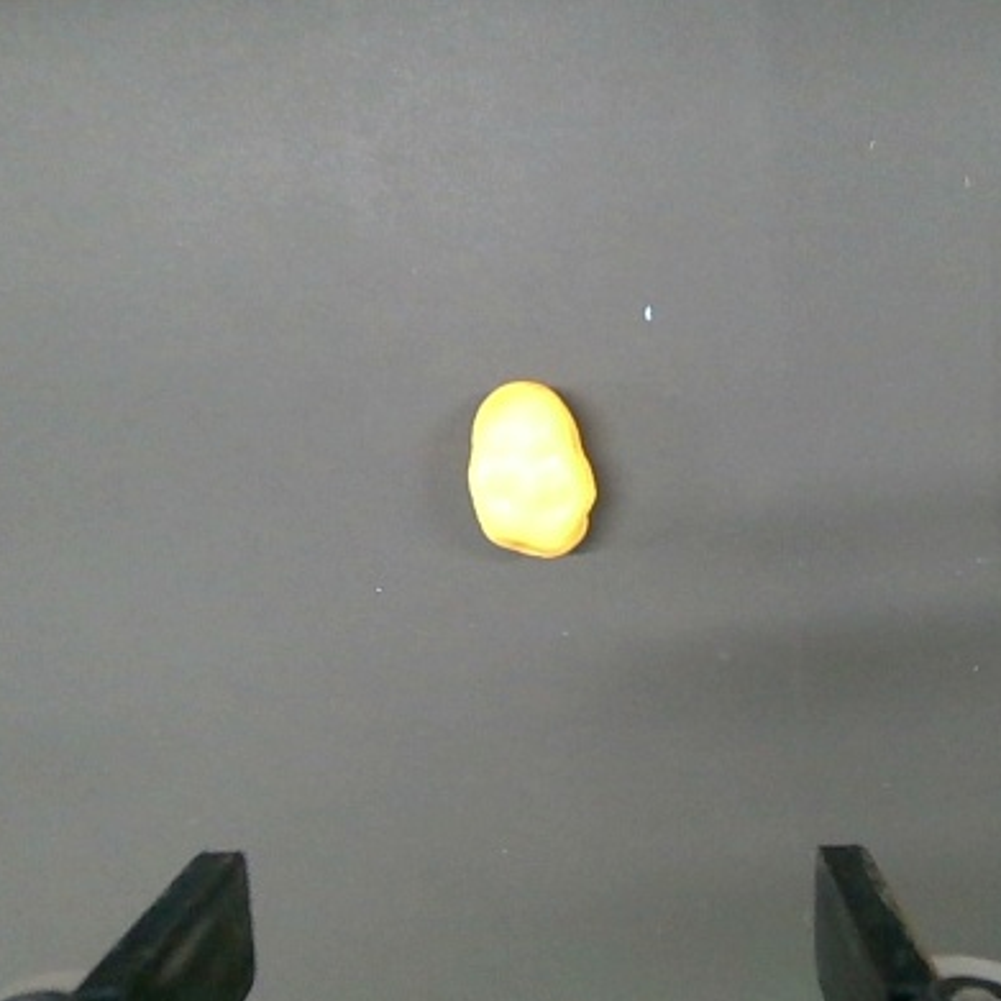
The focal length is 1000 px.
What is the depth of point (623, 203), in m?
0.519
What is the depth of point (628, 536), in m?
0.564
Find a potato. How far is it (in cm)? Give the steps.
Pixel: (531, 467)
Opposite edges: (512, 381), (548, 560)
Size in the image = √((548 - 512)² + (560 - 381)²) = 183 px
Physical size ≈ 9.6 cm
Depth = focal length × physical size / size in the image = 1000 × 9.6 / 183 = 52.5 cm
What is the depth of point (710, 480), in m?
0.554
